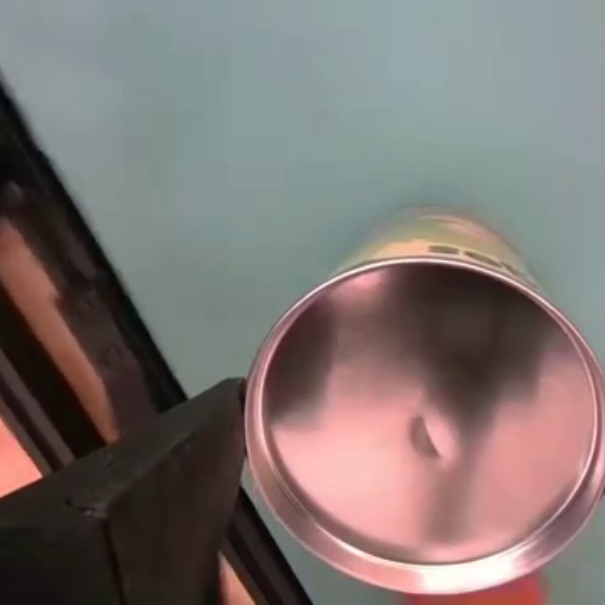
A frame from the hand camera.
Question: Relative move from jaws to the silver-topped can at pixel 427,420?
Answer: right: 1 mm, then down: 1 mm, then back: 5 mm

